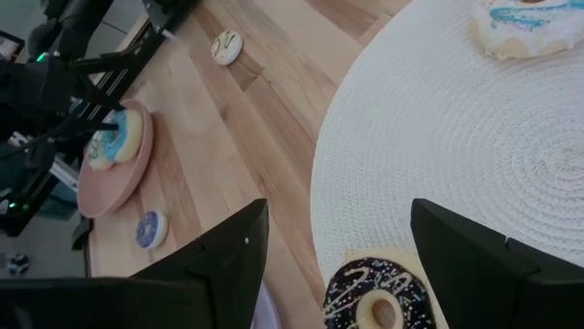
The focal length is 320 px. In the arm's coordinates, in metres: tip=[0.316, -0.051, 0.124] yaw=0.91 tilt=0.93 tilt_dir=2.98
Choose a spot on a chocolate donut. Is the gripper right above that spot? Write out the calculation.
Chocolate donut: at (372, 280)
Spot straight below the gripper: (436, 255)
Offset right in the picture ≈ -0.035 m
Offset up in the picture ≈ -0.016 m
Picture right, in the arm's axes = (cos(yaw), sin(yaw)) = (cos(0.91), sin(0.91)) = (0.614, 0.790)
Picture up, in the arm's axes = (-sin(yaw), cos(yaw)) = (-0.790, 0.614)
Move = offset right × picture right + offset up × picture up = -0.035 × (0.614, 0.790) + (-0.016) × (-0.790, 0.614) = (-0.009, -0.037) m
Target = tip + move = (0.316, -0.051) + (-0.009, -0.037) = (0.307, -0.088) m
Length of the move = √((-0.009)² + (-0.037)²) = 0.038 m
Lined up (within 0.02 m)? 0.038 ≥ 0.02, so no
